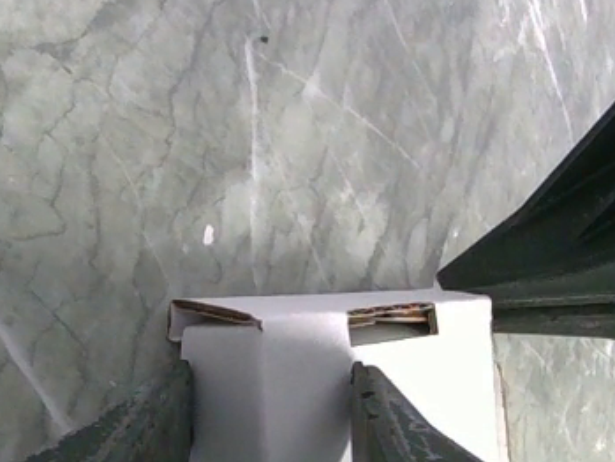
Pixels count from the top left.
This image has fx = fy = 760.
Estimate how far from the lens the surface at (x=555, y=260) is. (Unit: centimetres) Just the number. 18.2
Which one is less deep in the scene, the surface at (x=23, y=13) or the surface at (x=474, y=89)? surface at (x=23, y=13)
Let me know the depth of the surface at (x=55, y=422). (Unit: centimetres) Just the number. 13.2
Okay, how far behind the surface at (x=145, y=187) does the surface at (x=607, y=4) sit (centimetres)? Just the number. 19.0
